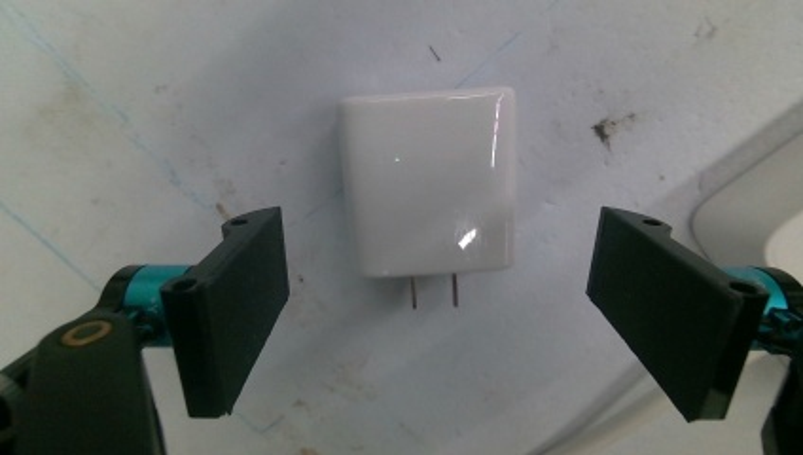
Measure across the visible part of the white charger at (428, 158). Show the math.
Physical size ≈ 5.1 cm
Edge pixels: (426, 94), (434, 274)
Size in the image = √((434 − 426)² + (274 − 94)²) = 180 px
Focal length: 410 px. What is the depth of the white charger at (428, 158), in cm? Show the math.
Depth = focal length × physical size / size in the image = 410 × 5.1 / 180 = 11.6 cm
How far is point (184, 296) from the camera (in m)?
0.067
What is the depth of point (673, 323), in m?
0.077
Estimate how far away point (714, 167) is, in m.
0.128
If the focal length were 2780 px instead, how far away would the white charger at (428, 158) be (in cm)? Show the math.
Depth = focal length × physical size / size in the image = 2780 × 5.1 / 180 = 78.8 cm
